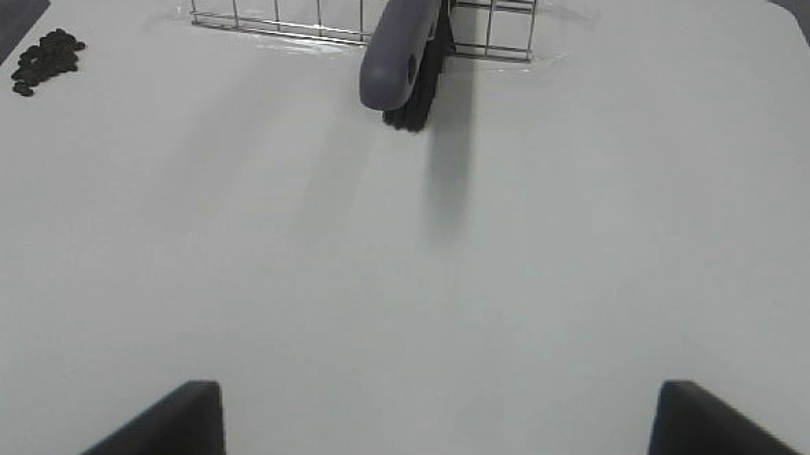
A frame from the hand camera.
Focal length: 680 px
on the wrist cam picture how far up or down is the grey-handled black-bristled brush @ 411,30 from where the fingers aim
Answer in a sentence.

Go 5 centimeters up.

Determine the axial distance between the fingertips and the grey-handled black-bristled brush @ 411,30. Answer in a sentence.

I'd say 29 centimeters.

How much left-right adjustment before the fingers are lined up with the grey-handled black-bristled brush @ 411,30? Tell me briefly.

About 1 centimeter left, I think.

